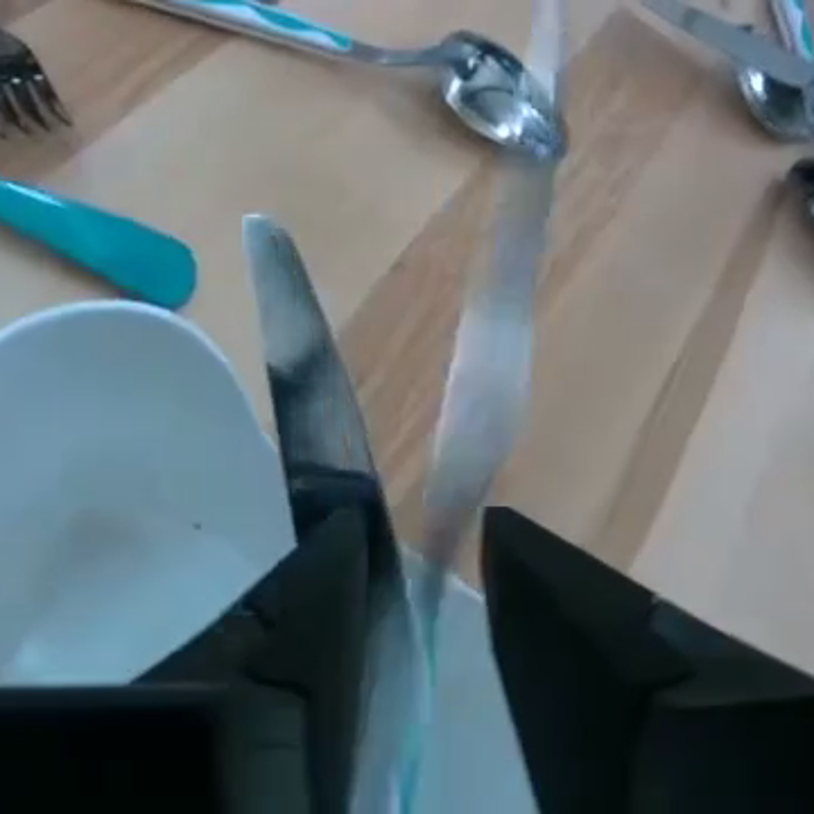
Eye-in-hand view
> From the camera's view, which way should the gripper move to reach the teal handle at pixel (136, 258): right or left?
A: left
B: right
A
> With sorted(objs, key=lambda o: o.x), would the teal handle appear before or after a detection at the image's centre column?
A: before
B: after
A
